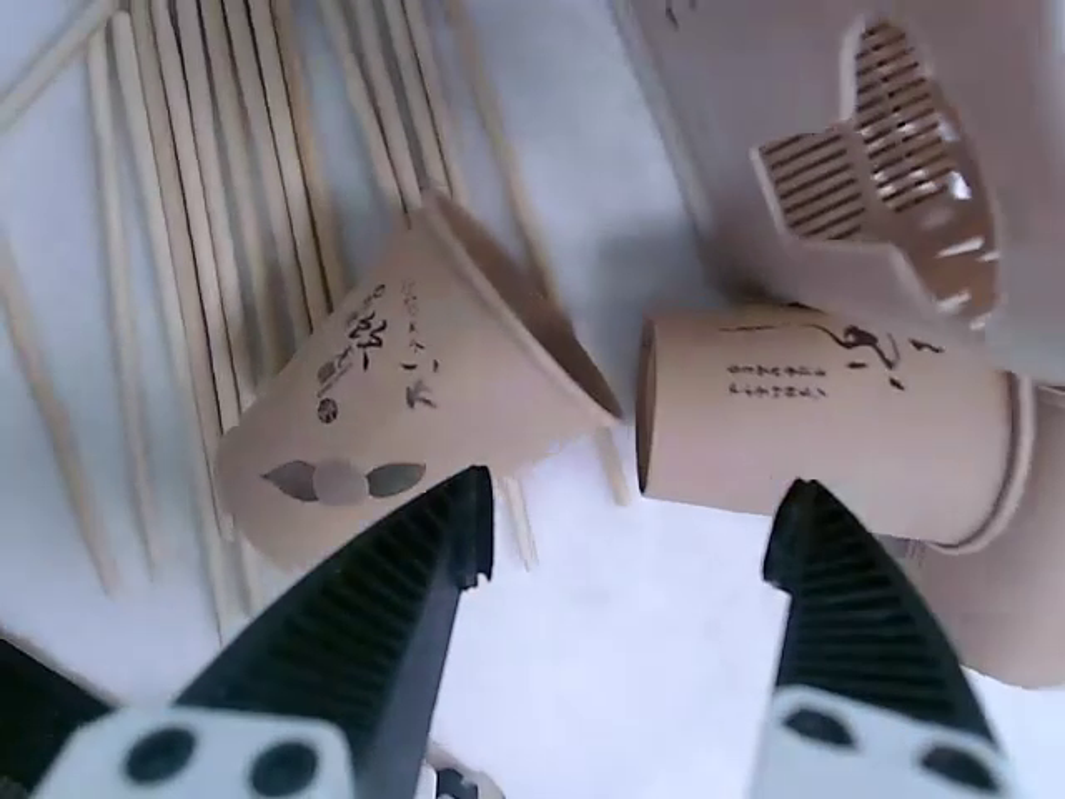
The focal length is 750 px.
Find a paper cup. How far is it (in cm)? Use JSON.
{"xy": [445, 367], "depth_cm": 17.0}
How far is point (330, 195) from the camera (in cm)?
22.2
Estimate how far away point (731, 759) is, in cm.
27.1
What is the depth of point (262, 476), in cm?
19.7
